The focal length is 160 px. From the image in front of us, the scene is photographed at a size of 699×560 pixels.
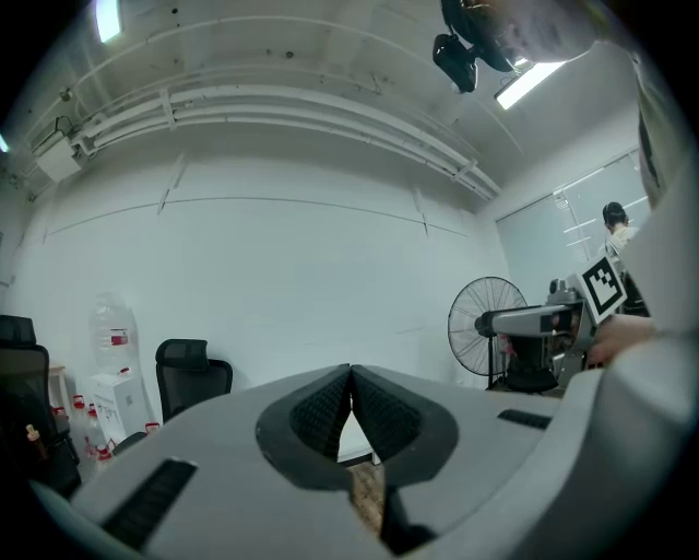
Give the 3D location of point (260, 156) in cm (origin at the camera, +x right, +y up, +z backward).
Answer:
(-85.3, 118.9, -125.2)

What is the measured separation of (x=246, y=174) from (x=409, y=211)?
1626 mm

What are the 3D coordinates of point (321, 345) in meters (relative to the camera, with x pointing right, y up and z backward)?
(-0.185, -0.432, -1.053)

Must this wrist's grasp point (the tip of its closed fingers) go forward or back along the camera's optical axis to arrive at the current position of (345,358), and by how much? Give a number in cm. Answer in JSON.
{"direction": "forward", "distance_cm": 97.0}

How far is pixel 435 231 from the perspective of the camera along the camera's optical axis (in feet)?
5.551

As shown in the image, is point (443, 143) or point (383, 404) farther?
point (443, 143)

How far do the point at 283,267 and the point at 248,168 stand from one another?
1.028m

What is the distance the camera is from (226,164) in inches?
44.34

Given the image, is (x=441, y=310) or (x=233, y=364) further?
(x=441, y=310)

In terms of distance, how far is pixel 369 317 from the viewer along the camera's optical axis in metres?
1.206

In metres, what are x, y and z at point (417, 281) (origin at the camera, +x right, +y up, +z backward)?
(0.622, -0.010, -1.434)

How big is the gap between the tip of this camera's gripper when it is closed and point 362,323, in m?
1.102

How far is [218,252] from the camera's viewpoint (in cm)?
97.2

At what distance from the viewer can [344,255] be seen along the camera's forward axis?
1.265 metres

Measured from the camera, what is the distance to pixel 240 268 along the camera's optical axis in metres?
1.001

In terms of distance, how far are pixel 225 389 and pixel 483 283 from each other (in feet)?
6.278

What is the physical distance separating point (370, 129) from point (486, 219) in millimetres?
2093

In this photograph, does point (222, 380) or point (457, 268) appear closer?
point (222, 380)

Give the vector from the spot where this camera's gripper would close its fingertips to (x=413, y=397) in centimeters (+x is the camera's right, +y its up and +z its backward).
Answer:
(2.0, 0.2, 4.9)

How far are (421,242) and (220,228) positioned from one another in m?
1.774

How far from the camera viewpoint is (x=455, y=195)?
83.49 inches

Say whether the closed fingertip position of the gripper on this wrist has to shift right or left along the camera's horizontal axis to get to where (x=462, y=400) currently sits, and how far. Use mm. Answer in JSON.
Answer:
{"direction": "right", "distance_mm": 38}

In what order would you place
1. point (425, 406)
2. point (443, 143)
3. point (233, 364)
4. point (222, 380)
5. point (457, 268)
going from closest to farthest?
1. point (425, 406)
2. point (222, 380)
3. point (233, 364)
4. point (443, 143)
5. point (457, 268)

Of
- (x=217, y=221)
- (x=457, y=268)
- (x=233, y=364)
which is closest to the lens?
(x=233, y=364)

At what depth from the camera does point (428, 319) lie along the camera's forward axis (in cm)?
137.6

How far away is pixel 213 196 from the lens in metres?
1.033

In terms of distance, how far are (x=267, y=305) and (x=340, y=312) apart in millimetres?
497
